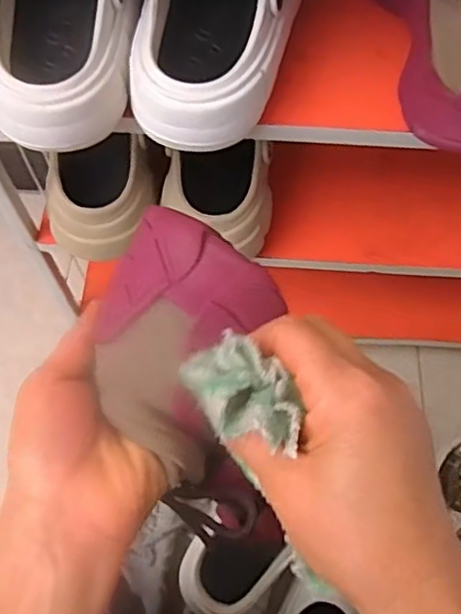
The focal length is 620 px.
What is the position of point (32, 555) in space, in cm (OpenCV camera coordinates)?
(-7.9, 9.9, 25.1)

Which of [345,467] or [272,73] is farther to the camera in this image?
[272,73]

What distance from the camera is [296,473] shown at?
239 mm

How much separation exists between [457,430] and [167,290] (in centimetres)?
68.7

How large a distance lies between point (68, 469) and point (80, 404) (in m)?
0.031

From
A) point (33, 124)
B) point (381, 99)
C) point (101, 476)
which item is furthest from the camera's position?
point (381, 99)

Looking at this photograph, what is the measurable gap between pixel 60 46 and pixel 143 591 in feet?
1.770

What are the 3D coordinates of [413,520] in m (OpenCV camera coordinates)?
(0.064, 0.075, 0.227)

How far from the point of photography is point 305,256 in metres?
0.623

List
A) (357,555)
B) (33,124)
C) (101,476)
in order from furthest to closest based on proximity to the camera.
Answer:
(33,124), (101,476), (357,555)

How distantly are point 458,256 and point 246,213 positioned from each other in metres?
0.238

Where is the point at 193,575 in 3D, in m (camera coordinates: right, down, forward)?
(-0.038, 0.272, 0.645)

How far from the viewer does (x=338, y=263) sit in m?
0.618

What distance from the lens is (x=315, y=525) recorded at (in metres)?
0.236

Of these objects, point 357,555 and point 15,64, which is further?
point 15,64

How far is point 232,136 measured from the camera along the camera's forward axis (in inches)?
15.95

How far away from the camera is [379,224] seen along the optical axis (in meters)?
0.621

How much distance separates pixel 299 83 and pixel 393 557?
34.6 centimetres

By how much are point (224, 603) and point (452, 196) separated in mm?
470

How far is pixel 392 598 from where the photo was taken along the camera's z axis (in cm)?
22.1

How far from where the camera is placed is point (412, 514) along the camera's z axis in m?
0.227

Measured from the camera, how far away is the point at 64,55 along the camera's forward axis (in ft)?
1.351
